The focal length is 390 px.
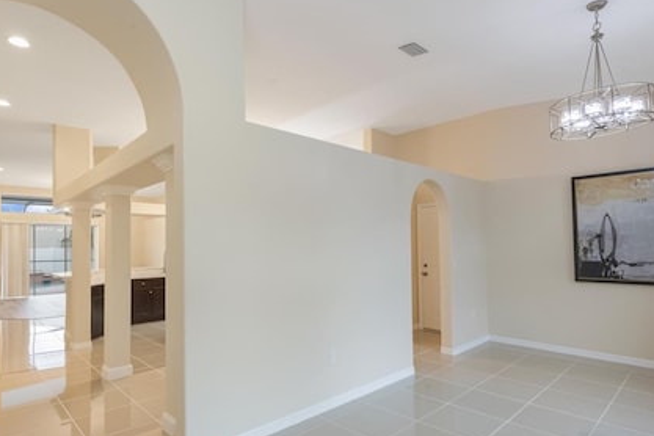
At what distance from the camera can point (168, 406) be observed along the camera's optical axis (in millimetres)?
2911

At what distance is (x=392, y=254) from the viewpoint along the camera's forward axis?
417 cm

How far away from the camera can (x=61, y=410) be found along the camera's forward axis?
3.24m

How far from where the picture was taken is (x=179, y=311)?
252cm

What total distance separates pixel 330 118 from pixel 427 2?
2.79 metres

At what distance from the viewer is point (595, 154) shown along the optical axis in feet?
16.6

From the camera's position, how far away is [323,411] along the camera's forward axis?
328 cm

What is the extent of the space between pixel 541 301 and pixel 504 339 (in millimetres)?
772

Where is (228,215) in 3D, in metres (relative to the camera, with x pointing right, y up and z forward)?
(-0.71, 0.01, 2.71)

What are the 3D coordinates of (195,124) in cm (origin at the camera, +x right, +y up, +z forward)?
(-88, 61, 257)

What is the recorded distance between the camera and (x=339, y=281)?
140 inches

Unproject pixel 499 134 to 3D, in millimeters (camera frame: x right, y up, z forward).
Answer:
(2483, 1199, 5813)

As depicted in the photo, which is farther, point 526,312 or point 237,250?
point 526,312

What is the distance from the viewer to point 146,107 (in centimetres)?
296

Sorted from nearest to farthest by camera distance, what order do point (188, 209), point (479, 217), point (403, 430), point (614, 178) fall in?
point (188, 209), point (403, 430), point (614, 178), point (479, 217)

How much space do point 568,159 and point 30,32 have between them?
6.01m

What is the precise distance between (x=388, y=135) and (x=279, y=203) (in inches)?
167

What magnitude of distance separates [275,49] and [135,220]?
10464mm

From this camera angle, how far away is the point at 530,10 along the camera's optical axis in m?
3.34

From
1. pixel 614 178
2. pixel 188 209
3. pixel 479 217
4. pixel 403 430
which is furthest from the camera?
pixel 479 217

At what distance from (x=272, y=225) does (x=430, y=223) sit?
13.8ft

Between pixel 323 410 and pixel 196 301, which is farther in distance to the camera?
pixel 323 410
